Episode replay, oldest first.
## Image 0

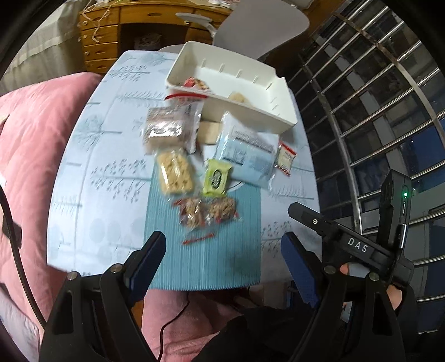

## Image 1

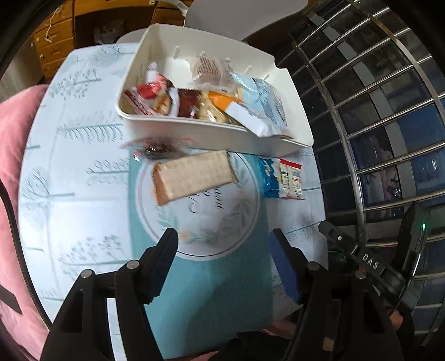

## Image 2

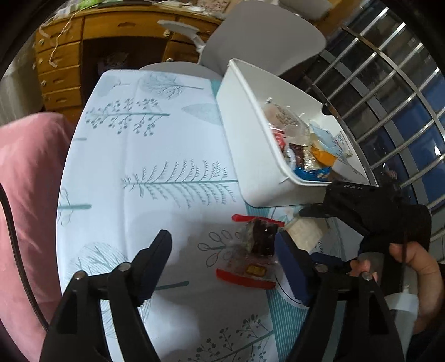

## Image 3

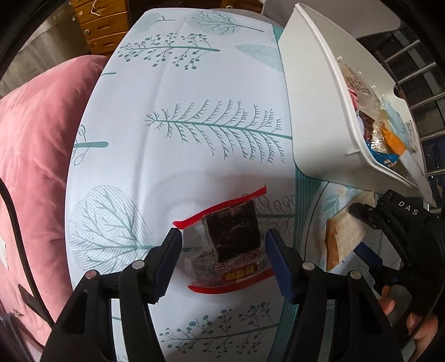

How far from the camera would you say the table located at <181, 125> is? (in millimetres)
141
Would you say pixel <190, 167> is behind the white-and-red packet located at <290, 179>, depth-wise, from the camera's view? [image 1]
no
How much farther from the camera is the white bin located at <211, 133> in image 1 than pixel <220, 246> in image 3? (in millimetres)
83
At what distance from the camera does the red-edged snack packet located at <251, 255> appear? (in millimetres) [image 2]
195
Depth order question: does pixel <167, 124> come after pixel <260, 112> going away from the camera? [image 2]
yes
